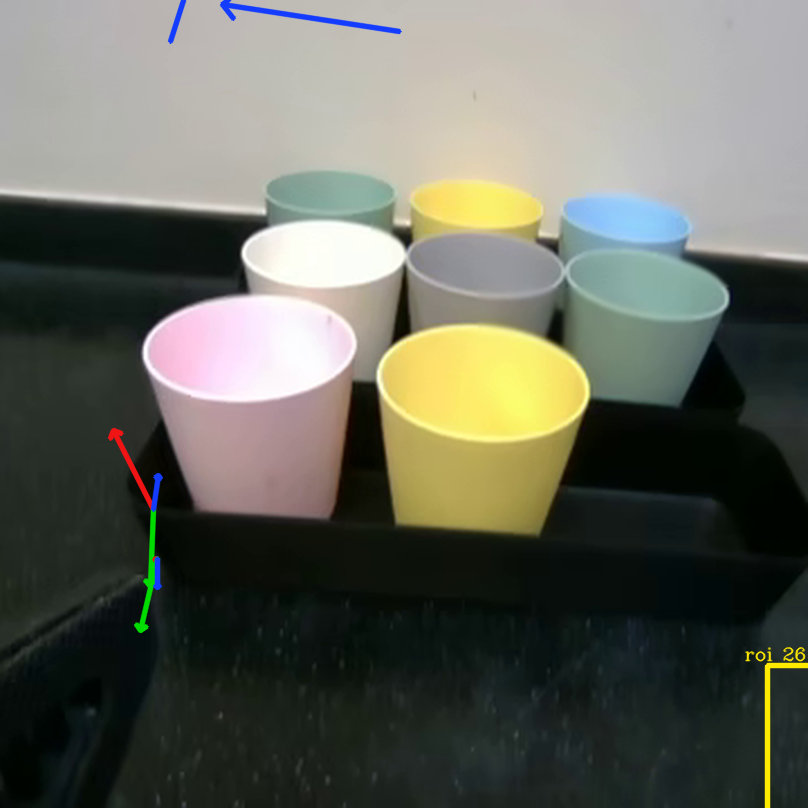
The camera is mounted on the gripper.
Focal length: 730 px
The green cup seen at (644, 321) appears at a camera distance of 30.6 cm.
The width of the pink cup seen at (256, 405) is 6.7 cm.
